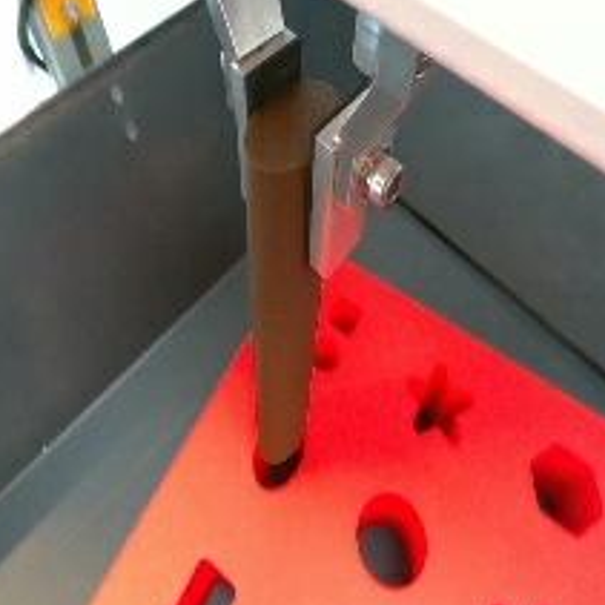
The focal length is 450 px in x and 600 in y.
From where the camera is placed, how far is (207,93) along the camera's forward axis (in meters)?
0.307

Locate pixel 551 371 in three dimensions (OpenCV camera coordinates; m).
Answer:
(0.177, 0.037, 0.326)

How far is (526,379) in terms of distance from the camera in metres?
0.269

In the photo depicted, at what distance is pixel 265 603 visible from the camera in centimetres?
22.1

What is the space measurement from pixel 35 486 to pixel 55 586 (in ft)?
0.181

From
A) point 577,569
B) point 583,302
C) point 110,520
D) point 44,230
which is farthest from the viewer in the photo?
point 583,302

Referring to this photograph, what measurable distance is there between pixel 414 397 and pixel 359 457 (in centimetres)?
5.1

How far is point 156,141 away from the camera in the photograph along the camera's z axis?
293mm

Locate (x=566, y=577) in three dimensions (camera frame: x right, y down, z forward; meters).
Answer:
(0.129, 0.101, 0.225)

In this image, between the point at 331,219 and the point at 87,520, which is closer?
the point at 331,219

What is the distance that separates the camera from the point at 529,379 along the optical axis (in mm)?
269

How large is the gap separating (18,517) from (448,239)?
356mm

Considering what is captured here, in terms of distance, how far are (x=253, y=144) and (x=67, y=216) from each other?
7.83 inches

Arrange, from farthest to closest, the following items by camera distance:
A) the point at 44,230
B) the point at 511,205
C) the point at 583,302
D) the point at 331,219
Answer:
the point at 511,205, the point at 583,302, the point at 44,230, the point at 331,219

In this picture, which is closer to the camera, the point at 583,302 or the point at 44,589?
the point at 44,589

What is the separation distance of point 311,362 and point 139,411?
0.179m

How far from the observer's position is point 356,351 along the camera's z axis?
0.280 m

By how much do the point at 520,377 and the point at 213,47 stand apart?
0.823ft

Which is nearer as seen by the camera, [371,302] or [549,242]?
[371,302]

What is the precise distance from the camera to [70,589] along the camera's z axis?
10.60 inches

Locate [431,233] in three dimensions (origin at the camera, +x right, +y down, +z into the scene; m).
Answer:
(0.108, -0.044, 0.382)

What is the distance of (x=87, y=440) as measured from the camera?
0.310 metres

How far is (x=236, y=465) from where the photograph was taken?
0.251 meters
